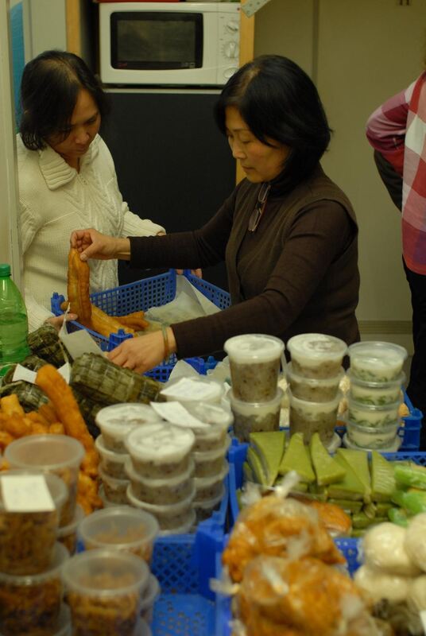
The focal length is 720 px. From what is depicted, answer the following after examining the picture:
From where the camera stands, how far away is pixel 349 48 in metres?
4.00

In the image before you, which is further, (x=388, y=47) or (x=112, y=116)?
(x=388, y=47)

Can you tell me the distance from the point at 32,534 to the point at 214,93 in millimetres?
2623

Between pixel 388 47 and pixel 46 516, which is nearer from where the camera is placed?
pixel 46 516

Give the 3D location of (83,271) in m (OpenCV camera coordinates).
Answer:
(-0.37, -0.13, 2.05)

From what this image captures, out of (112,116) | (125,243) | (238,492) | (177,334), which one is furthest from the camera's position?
(112,116)

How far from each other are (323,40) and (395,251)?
129 cm

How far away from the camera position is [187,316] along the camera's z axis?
2.31m

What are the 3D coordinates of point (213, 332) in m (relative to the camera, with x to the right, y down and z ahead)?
(0.00, 0.03, 1.60)

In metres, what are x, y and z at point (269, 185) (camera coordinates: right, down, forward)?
(0.15, -0.36, 1.94)

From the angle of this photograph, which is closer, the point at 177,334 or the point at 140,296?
the point at 177,334

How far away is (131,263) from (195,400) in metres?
1.09

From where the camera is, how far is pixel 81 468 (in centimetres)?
127

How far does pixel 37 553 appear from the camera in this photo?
924 mm

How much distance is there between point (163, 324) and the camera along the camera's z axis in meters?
2.27

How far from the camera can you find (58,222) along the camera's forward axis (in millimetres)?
2307

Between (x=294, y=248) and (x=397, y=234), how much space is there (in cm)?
276

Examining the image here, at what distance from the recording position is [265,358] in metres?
1.34

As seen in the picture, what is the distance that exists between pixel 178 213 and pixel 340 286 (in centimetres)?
162

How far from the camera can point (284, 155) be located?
1.83m

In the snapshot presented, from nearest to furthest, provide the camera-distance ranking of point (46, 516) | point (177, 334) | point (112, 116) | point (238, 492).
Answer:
point (46, 516), point (238, 492), point (177, 334), point (112, 116)

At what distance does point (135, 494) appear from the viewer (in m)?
1.12

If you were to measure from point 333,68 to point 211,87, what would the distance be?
114 cm
